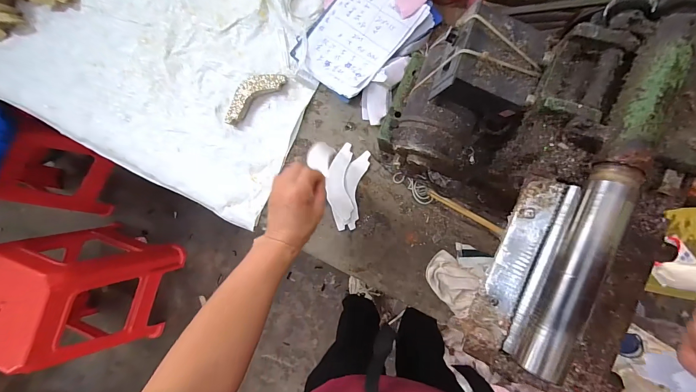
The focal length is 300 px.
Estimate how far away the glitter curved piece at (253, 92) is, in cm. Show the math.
Opposite edges: (225, 123), (284, 75)
Real size ≈ 14.1 cm
Size in pixels = √((284 − 225)² + (123 − 75)²) = 76 px
Distance = focal length × real size ÷ size in pixels = 300 × 14.1 ÷ 76 = 55.7 cm
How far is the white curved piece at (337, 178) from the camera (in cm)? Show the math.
Opposite edges: (344, 144), (344, 224)
Real size ≈ 14.1 cm
Size in pixels = 224 − 144 = 80 px
Distance = focal length × real size ÷ size in pixels = 300 × 14.1 ÷ 80 = 52.9 cm
